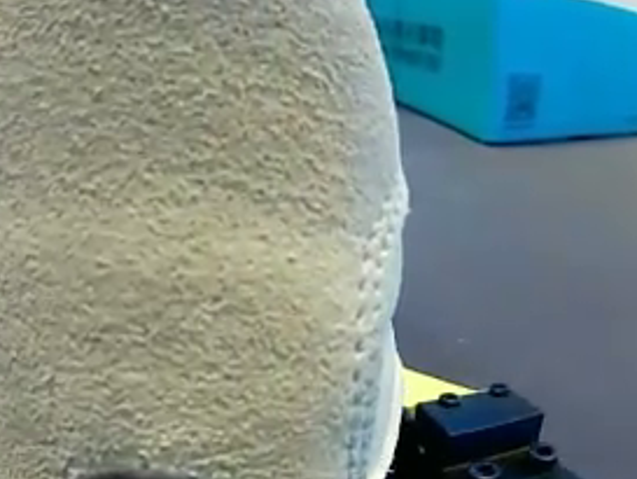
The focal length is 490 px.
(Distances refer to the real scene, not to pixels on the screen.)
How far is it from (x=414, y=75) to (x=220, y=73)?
1.613ft

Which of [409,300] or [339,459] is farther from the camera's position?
[409,300]

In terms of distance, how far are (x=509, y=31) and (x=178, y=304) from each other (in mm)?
408

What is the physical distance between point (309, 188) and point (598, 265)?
23.9 centimetres

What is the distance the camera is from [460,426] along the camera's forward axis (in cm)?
7.9

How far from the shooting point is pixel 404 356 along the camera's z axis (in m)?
0.17

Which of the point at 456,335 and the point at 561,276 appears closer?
the point at 456,335

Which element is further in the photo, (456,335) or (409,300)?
(409,300)

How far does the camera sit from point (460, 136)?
0.43m

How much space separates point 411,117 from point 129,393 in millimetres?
471

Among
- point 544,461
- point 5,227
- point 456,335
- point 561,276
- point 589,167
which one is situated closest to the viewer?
point 5,227

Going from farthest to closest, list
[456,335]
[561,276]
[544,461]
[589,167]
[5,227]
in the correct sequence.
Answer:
[589,167]
[561,276]
[456,335]
[544,461]
[5,227]

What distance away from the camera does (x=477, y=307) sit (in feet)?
0.66

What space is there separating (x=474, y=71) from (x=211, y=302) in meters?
0.42

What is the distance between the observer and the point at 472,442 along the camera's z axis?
77 mm

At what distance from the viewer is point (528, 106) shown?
1.346 feet

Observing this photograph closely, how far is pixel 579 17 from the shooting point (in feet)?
1.28

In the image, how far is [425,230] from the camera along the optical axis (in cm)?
26.3

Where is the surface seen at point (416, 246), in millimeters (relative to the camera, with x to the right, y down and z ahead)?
(50, 4, 245)

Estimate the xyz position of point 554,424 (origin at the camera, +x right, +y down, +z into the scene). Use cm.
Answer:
(8.1, 6.1, 14.2)

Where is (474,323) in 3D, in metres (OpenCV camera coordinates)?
(0.064, 0.034, 0.190)

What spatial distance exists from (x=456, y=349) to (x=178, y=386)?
0.474ft

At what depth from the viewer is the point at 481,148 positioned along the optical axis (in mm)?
402
